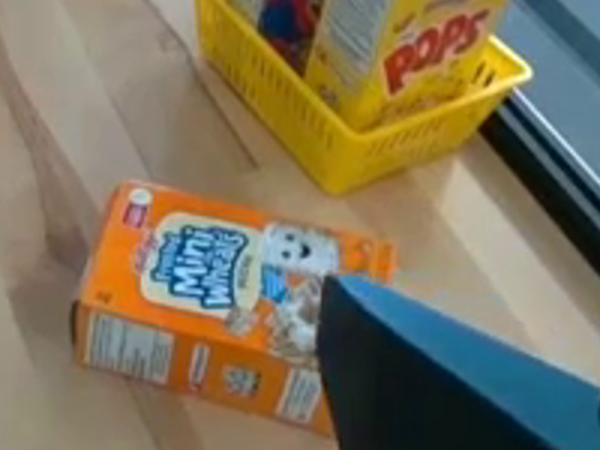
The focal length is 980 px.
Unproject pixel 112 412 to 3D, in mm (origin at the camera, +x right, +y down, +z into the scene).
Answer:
(-77, 77, 402)

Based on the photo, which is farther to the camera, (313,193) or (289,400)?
(313,193)

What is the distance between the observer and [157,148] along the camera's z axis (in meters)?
0.504

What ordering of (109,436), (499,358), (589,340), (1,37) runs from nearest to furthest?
(499,358)
(109,436)
(589,340)
(1,37)

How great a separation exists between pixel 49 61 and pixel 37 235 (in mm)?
127

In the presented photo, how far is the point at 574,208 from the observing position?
52.0cm

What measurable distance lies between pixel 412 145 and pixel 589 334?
11.6 cm

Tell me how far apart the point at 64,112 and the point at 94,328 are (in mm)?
159

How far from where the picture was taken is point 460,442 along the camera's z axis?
0.274 ft

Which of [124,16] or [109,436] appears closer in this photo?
[109,436]

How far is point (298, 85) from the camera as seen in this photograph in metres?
0.482

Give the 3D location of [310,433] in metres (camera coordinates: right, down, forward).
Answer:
(0.002, 0.085, 0.419)

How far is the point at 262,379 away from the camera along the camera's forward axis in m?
0.400

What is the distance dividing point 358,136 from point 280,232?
7.1 centimetres

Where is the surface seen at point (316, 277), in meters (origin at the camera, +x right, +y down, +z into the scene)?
(0.005, 0.021, 0.415)

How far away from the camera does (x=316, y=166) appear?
1.650 ft

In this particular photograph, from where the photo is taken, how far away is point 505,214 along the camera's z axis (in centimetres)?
52.5

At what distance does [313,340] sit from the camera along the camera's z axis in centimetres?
39.6

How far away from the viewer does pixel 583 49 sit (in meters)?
2.100

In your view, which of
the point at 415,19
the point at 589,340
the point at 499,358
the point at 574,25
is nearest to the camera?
the point at 499,358

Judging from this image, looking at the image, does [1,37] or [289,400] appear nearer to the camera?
[289,400]

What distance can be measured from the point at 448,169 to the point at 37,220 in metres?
0.216

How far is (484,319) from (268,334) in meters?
0.126
